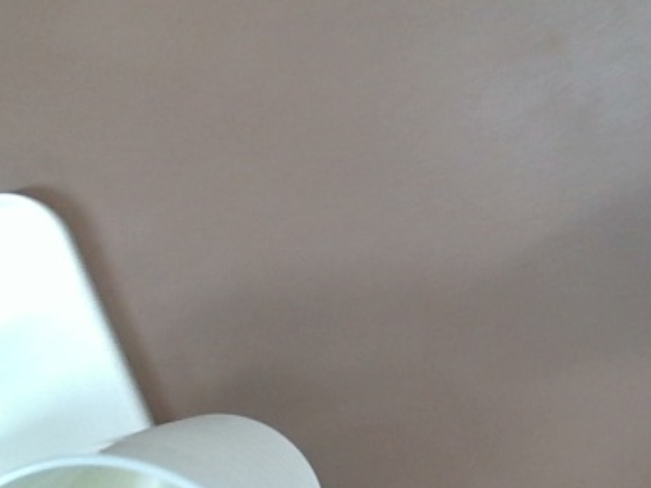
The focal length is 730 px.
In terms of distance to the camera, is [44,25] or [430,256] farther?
[44,25]

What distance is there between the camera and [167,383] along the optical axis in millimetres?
373

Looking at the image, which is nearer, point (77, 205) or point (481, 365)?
point (481, 365)

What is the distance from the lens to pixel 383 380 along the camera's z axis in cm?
35.6

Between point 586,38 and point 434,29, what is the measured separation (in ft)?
0.227

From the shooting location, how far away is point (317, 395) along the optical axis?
361mm

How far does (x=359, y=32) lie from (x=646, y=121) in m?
0.138

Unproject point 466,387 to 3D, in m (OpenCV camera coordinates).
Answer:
(0.069, 0.071, 0.350)

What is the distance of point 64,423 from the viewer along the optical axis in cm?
37.8

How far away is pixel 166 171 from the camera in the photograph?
36.7 cm

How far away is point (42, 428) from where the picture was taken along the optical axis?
1.249 ft

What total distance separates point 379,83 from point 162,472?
0.252 meters

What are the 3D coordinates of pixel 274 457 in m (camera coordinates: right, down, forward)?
(-0.013, 0.054, 0.181)

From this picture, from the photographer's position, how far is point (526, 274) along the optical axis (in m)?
0.343

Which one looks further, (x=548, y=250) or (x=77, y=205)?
(x=77, y=205)

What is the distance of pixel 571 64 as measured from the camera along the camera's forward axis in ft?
1.099

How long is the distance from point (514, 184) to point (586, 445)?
13.2 cm

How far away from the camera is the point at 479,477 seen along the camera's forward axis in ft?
1.151

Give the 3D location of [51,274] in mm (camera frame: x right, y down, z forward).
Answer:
(-139, 16, 374)

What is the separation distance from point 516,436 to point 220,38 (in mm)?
240

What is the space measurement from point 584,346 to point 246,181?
0.182 meters
